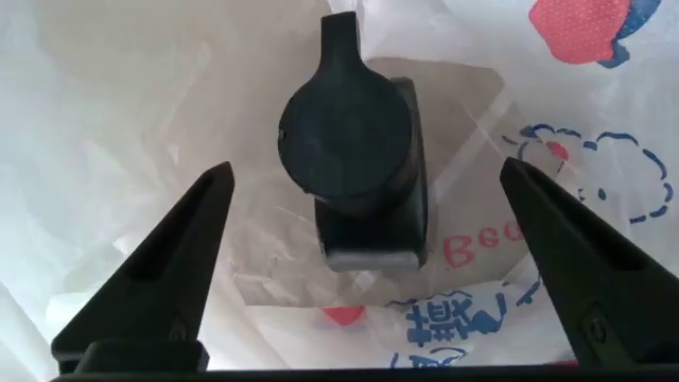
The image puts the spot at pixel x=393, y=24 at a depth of 0.167 m.
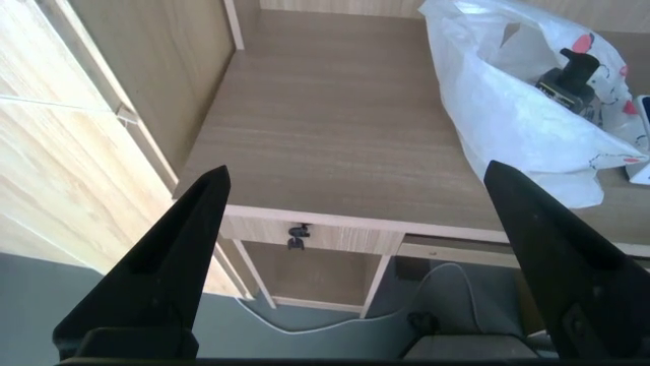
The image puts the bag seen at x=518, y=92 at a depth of 0.342 m.
